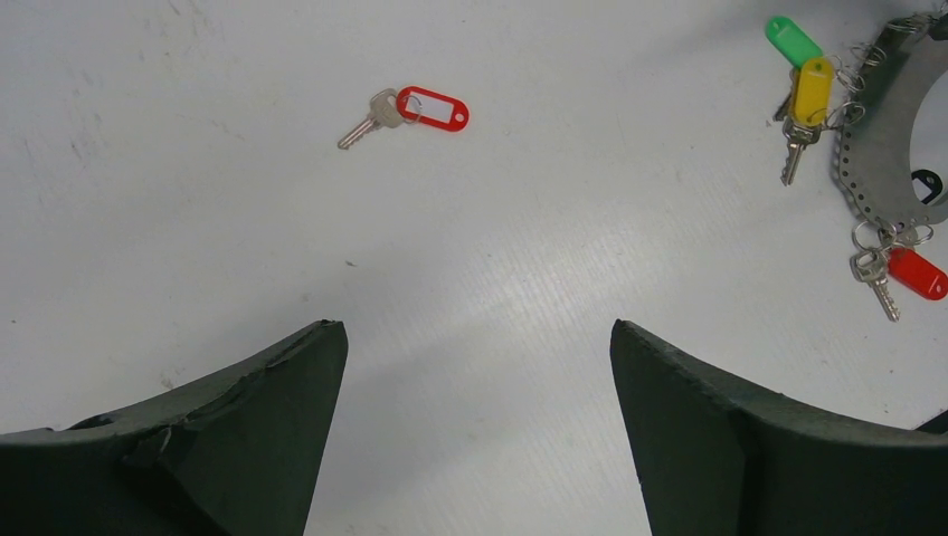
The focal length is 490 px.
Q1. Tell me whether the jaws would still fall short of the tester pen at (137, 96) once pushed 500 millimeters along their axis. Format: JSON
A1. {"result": null}

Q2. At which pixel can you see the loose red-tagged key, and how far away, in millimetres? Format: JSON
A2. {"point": [405, 113], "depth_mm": 317}

